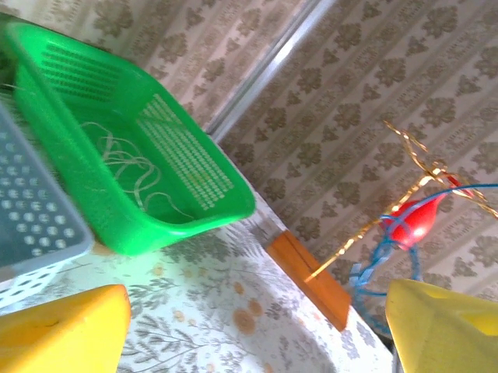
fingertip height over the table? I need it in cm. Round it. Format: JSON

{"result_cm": 24}

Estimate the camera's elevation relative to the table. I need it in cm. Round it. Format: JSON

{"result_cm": 29}

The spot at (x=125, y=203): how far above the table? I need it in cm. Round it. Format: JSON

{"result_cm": 10}

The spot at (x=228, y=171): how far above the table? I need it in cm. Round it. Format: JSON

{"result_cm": 9}

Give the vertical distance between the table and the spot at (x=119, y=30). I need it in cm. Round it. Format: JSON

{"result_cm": 14}

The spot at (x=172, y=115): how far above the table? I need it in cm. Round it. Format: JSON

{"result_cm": 8}

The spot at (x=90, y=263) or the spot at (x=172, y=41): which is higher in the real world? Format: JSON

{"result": "spot at (x=172, y=41)"}

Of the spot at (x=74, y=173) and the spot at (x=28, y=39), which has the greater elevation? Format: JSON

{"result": "spot at (x=28, y=39)"}

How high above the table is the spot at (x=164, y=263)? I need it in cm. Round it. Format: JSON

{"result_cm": 0}

